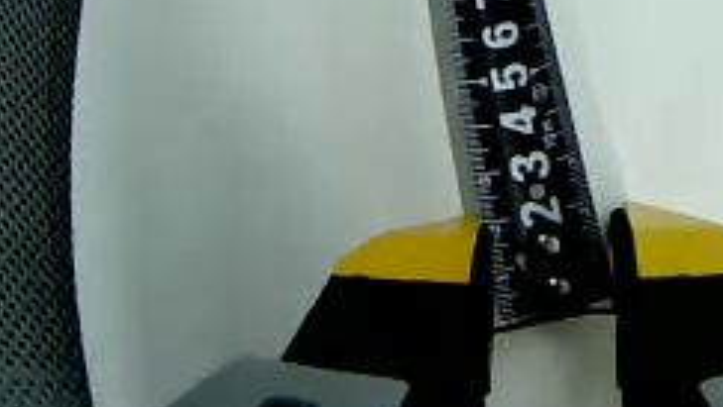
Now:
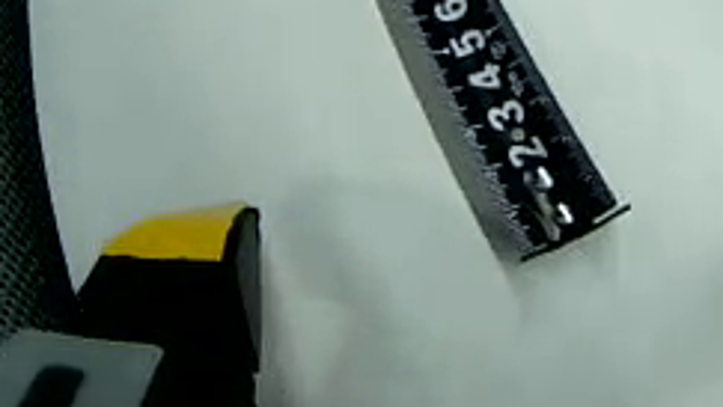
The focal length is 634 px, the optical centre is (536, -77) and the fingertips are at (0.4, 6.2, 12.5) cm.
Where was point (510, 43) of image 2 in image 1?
[552, 87]
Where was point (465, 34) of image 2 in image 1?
[509, 66]
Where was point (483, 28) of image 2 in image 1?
[529, 64]
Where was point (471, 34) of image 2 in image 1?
[515, 68]
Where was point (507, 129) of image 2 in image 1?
[527, 182]
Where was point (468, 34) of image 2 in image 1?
[512, 67]
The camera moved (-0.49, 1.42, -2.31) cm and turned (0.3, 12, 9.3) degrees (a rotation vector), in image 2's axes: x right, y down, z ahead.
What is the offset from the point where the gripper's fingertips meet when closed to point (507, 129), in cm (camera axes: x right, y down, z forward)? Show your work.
In image 1: (527, 182)
Lens distortion: too large to triangulate
Estimated depth ≈ 13.3 cm
Right of the camera ≈ -0.6 cm
Down from the camera ≈ 4.5 cm
From the fingertips = (right, down, depth) − fingertips = (-0.6, 4.5, 13.3) − (0.4, 6.2, 12.5) = (-1.0, -1.7, 0.8) cm
Between the fingers? maybe
